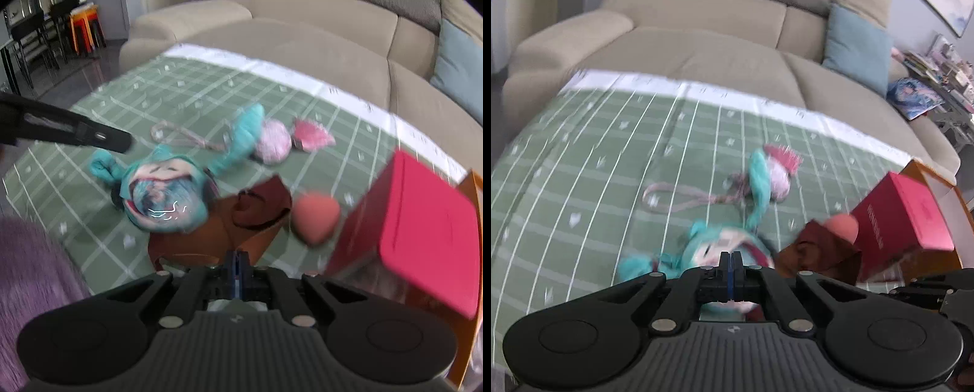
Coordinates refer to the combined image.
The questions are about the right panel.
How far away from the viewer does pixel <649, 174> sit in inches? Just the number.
11.9
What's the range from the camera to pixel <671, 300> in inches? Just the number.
2.8
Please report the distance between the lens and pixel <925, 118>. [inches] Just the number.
35.9
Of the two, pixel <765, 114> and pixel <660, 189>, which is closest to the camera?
pixel <660, 189>
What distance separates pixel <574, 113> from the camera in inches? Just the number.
13.6
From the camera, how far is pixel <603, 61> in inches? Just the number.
20.0
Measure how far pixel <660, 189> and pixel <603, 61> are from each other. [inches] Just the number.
20.0
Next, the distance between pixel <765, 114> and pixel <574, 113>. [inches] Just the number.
15.4
